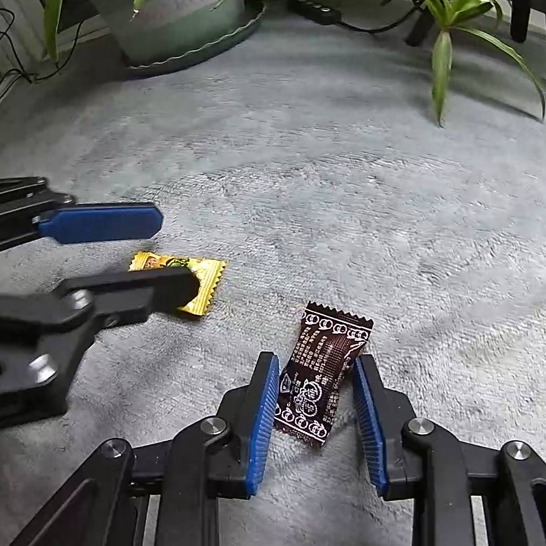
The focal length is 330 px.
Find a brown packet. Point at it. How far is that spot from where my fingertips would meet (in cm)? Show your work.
Where the fingertips would meet: at (314, 371), depth ≈ 12.9 cm
Brown packet: at (332, 338), depth ≈ 12.3 cm
Forward = object depth − fingertip depth = 12.3 − 12.9 = -0.6 cm
Right of the fingertips ≈ 0.6 cm
Down from the fingertips ≈ -1.4 cm
Total distance = √(forward² + right² + down²) = √((-0.6)² + 0.6² + (-1.4)²) = 1.6 cm
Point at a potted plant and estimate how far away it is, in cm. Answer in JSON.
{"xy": [192, 13], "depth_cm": 18.6}
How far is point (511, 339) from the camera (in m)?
0.12
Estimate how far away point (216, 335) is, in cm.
13.8
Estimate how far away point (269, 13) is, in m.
0.26
